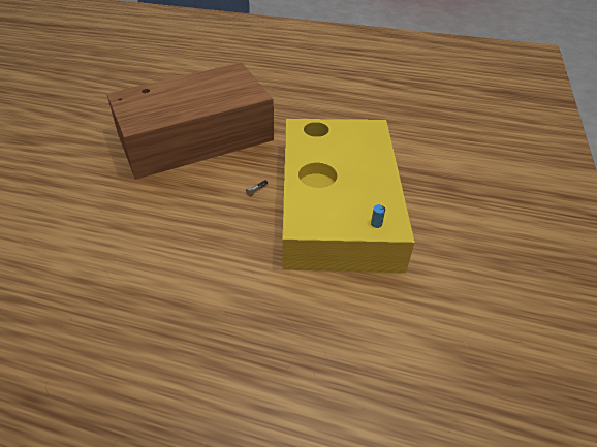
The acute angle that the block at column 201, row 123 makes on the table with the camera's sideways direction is 27°.
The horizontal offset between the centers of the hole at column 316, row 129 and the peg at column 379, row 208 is 0.13 metres.
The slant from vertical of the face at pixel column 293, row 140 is 90°.
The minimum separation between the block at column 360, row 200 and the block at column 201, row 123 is 0.02 metres.
